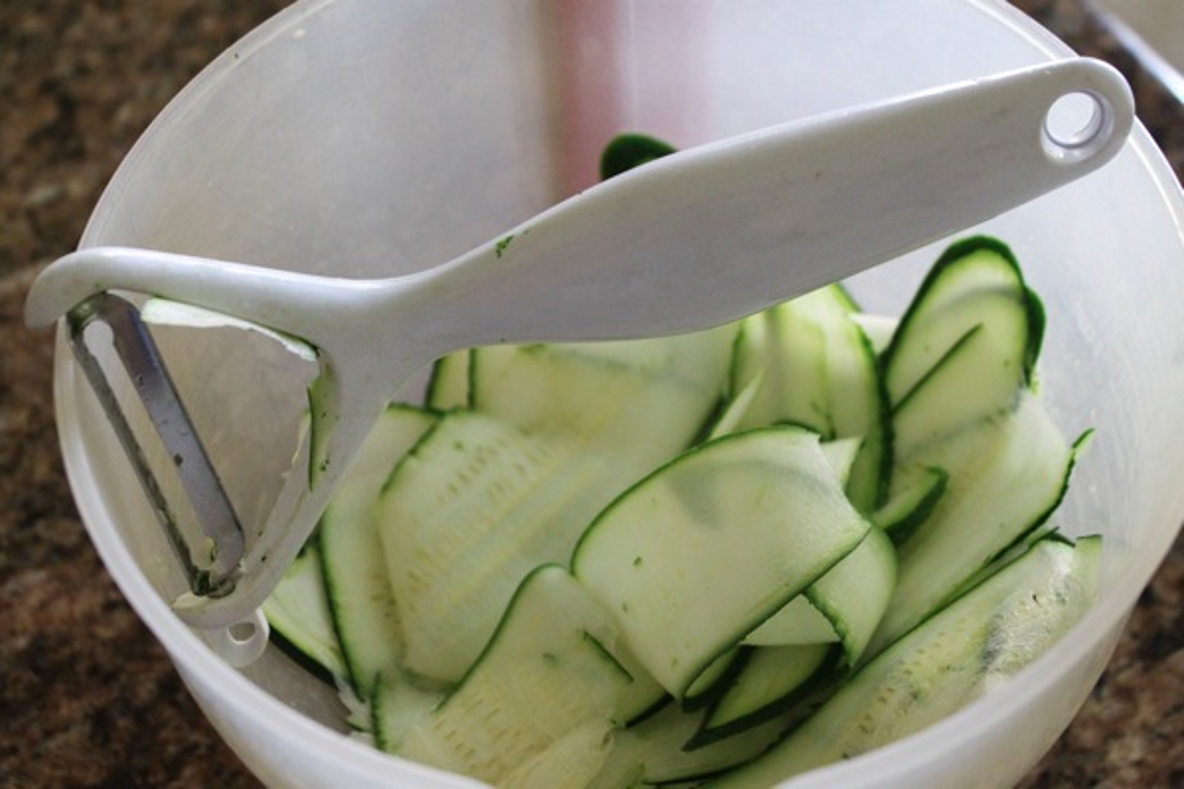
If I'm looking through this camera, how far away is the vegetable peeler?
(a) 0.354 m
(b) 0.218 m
(a) 0.354 m

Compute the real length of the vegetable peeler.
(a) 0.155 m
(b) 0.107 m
(a) 0.155 m

